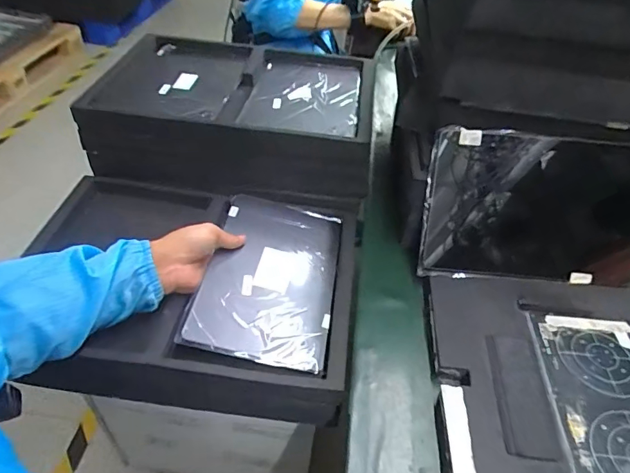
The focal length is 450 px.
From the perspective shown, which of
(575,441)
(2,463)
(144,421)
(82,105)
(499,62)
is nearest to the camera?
(2,463)

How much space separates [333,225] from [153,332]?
28.4 centimetres

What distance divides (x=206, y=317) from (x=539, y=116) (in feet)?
1.439

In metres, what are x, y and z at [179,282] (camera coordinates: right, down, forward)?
(-0.154, 0.052, 0.516)

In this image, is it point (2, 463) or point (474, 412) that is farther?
point (474, 412)

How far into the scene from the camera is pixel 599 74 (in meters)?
0.470

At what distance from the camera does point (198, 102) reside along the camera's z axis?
644mm

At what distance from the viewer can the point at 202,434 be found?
2.631ft

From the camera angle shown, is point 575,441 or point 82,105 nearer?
point 575,441

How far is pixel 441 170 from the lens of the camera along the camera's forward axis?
527mm

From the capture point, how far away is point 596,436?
420 mm

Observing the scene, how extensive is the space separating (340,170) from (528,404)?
36.4 centimetres

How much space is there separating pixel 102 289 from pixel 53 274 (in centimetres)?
4.7

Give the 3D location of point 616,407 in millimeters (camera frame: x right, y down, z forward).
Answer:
(293, 166, 442)

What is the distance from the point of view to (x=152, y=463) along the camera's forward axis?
3.086 ft

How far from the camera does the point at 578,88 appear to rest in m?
0.484

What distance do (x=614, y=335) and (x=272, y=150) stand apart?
459mm

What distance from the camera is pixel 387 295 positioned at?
55.1 centimetres

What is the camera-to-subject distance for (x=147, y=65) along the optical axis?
0.670 meters

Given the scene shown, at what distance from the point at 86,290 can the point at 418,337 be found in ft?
1.148

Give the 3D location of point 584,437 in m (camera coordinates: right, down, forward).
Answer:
(0.249, 0.186, 0.419)

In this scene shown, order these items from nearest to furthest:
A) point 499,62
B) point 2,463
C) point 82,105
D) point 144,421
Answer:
point 2,463
point 499,62
point 82,105
point 144,421
